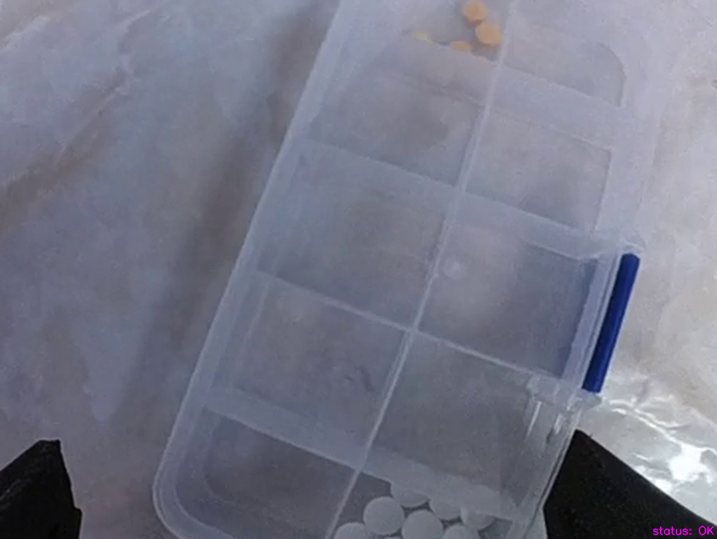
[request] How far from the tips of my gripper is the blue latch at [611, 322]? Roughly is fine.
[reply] Around 7 centimeters, I'd say.
